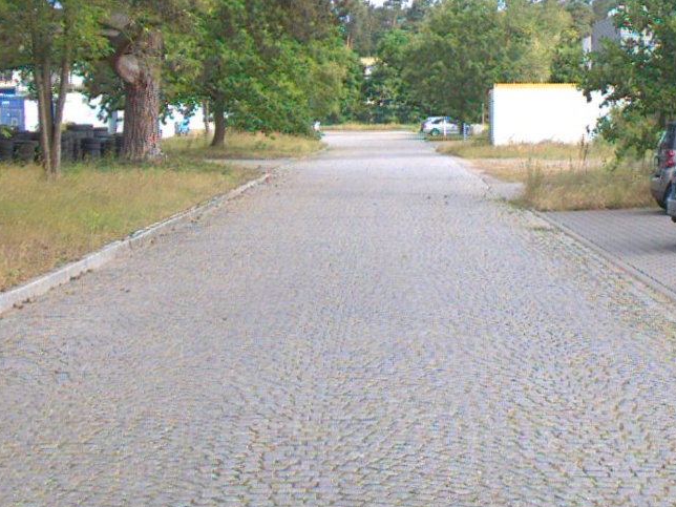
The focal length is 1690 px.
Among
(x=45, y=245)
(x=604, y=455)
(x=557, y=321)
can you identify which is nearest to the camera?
(x=604, y=455)

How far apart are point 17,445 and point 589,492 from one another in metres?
2.91

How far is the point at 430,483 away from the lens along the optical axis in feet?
24.5

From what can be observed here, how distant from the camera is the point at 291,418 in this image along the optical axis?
9068 mm

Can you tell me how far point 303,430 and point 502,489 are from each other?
1652 mm

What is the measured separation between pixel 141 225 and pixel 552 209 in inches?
370

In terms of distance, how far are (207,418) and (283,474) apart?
62.8 inches

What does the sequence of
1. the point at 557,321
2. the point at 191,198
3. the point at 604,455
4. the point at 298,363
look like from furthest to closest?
the point at 191,198 → the point at 557,321 → the point at 298,363 → the point at 604,455

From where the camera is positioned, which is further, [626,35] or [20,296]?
[626,35]

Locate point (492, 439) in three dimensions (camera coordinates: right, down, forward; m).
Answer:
(0.76, 0.87, 8.39)

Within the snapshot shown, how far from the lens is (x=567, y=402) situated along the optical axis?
31.1ft

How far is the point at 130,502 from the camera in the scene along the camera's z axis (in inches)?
285

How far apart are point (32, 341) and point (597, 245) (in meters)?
11.8

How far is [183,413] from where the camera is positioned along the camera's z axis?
9272 millimetres

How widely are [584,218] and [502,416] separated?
20.0 metres

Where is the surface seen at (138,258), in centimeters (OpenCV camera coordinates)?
(-250, 5, 2145)

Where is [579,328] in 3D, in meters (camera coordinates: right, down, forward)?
(1.90, 0.56, 13.29)

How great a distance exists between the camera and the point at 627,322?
44.5 ft

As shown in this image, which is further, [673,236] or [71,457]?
[673,236]

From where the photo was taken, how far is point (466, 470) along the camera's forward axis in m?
7.61

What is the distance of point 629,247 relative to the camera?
2255 cm

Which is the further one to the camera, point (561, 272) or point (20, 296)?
point (561, 272)

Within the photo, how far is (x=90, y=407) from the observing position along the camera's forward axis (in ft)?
31.4
